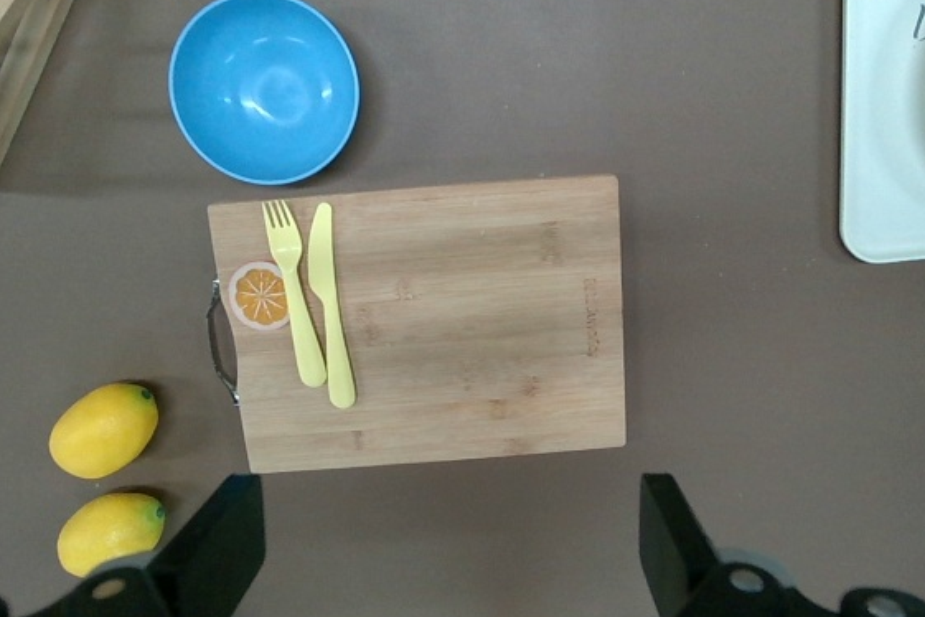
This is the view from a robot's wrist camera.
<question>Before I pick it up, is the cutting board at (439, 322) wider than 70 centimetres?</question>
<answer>no</answer>
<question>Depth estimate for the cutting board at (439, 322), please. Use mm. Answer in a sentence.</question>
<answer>The estimated depth of the cutting board at (439, 322) from the camera is 529 millimetres.</answer>
